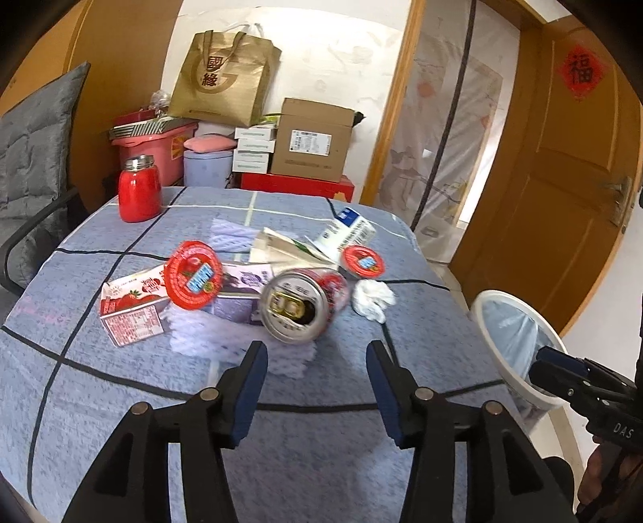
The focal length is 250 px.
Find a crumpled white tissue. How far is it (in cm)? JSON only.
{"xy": [372, 300], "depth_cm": 24.4}
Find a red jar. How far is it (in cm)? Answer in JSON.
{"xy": [140, 189], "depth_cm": 29.5}
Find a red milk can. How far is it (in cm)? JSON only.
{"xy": [299, 306], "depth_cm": 16.0}
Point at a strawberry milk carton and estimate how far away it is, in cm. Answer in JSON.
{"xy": [131, 310], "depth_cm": 15.0}
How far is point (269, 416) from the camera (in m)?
0.149
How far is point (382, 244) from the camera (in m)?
0.378
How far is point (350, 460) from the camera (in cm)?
13.2
